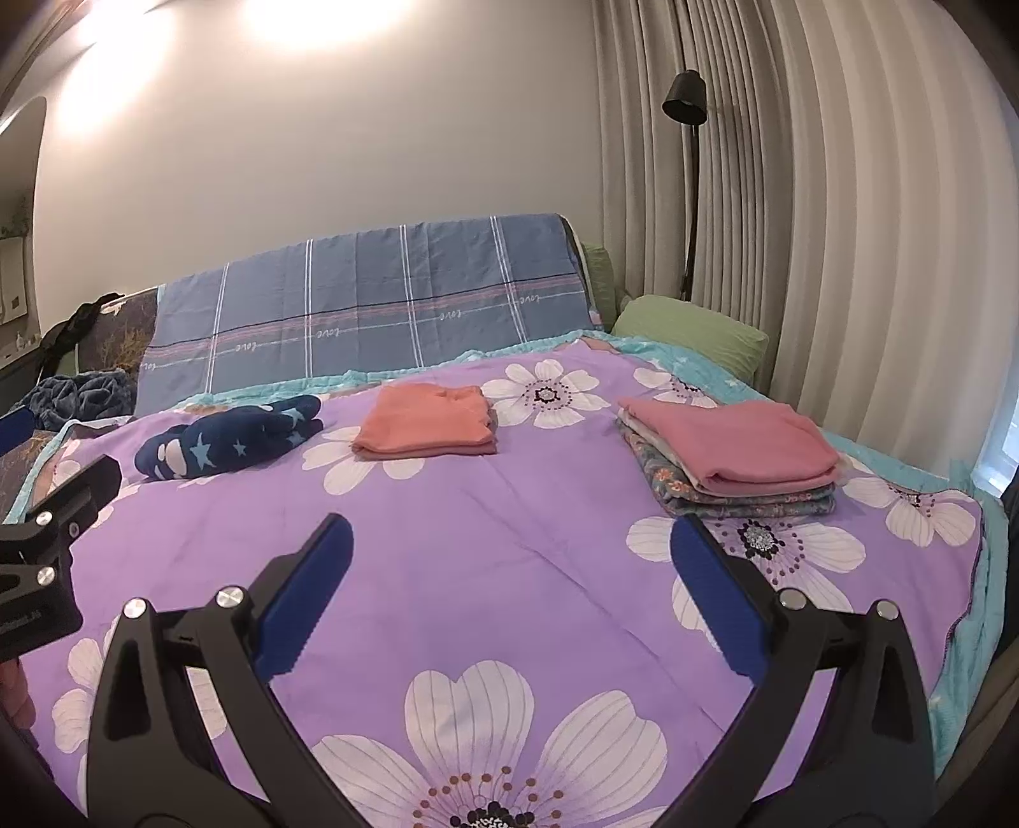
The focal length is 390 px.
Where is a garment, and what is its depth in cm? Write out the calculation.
Pixel: (415, 418)
Opposite edges: (364, 422), (489, 415)
Apparent size = √((489 − 364)² + (422 − 415)²) = 125 px
Actual size ≈ 18.3 cm
Distance from the camera = focal length × actual size ÷ apparent size = 390 × 18.3 ÷ 125 = 57.1 cm
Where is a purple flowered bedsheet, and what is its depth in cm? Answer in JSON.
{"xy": [511, 645], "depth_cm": 24.3}
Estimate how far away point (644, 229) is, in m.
1.322
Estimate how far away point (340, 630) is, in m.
0.253
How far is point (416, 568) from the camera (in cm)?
31.2
